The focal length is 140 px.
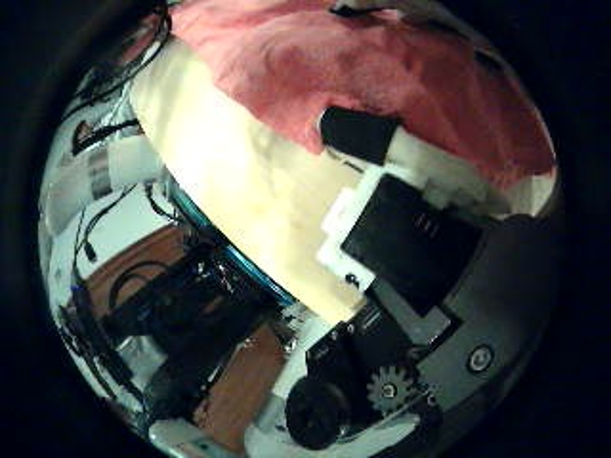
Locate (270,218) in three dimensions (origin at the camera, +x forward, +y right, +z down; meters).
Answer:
(0.091, -0.020, -0.004)

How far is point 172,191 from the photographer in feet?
0.767

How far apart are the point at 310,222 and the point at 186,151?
5.17 inches

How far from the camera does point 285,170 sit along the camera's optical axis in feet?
0.239

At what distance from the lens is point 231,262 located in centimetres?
23.2

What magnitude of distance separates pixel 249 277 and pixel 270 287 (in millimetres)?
46

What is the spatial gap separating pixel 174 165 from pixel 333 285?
195mm

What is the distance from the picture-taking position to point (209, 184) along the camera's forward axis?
10.3 centimetres

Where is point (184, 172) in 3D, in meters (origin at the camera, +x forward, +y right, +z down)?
(0.114, -0.117, -0.053)

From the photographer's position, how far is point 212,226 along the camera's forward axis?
211mm

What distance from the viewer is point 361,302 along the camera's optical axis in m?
0.090

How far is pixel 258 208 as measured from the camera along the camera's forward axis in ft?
0.300

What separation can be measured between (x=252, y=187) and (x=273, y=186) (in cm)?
1.6

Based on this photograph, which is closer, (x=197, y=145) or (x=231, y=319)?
(x=197, y=145)

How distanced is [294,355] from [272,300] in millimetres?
104

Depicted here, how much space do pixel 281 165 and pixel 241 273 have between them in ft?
0.741

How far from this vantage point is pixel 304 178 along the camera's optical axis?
7.1 centimetres

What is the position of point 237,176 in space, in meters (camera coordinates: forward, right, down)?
(0.087, -0.042, -0.032)

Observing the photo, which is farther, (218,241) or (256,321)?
(218,241)

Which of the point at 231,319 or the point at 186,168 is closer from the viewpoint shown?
the point at 186,168

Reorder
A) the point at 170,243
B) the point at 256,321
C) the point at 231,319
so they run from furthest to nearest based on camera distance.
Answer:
the point at 170,243 → the point at 256,321 → the point at 231,319

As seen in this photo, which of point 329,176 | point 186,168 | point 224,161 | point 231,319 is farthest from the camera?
point 231,319

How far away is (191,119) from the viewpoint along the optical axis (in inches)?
3.25
